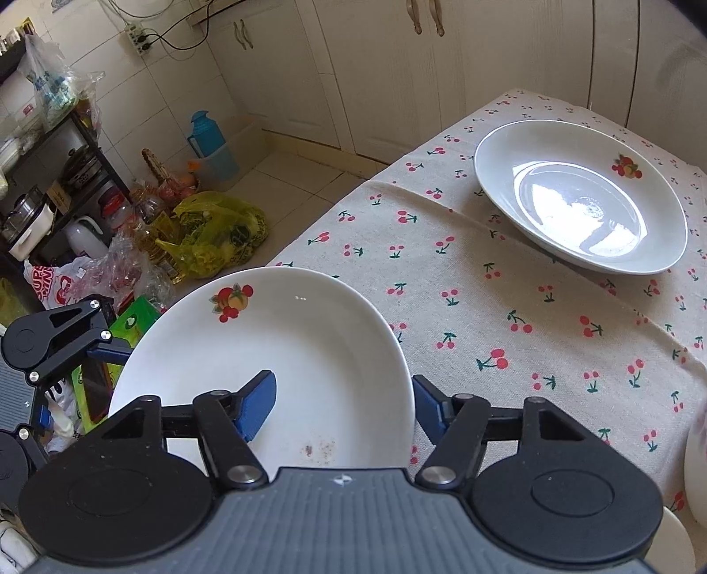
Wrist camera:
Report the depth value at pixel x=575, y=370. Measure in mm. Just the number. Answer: 144
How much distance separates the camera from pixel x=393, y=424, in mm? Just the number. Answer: 121
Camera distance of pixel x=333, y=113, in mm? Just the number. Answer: 1032
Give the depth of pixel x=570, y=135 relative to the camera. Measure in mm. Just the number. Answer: 220
